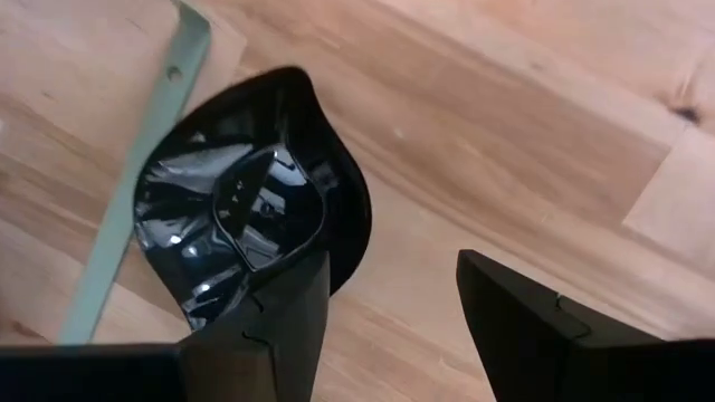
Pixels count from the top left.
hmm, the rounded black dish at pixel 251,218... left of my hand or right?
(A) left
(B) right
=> A
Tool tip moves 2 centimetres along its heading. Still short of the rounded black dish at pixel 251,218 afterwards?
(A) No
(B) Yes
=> B
